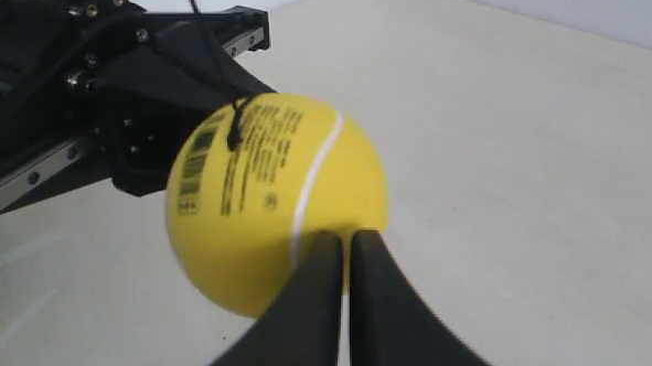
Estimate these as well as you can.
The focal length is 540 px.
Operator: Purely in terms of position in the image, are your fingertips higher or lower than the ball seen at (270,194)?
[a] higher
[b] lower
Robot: b
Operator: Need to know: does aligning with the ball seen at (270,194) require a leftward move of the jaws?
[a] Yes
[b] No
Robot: a
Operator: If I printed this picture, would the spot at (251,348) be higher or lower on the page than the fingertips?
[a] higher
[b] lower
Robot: b
